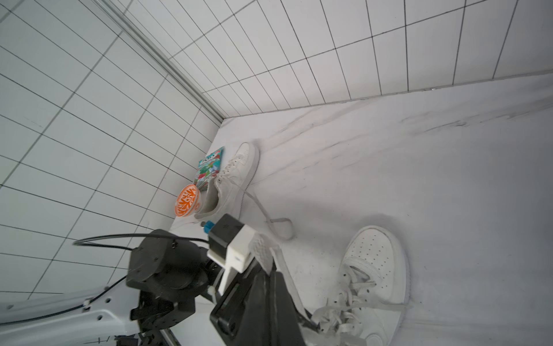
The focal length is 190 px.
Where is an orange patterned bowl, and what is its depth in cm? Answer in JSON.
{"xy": [187, 200], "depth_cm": 69.2}
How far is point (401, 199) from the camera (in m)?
0.359
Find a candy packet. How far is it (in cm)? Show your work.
Position in the image: (210, 167)
Endpoints: (202, 191), (213, 152)
Apparent size = √((213 - 202)² + (191 - 152)²) = 41 px
Actual size ≈ 15.7 cm
Depth = focal length × actual size / apparent size = 190 × 15.7 / 41 = 72.8 cm
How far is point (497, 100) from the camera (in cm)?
34.2
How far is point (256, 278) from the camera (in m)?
0.089
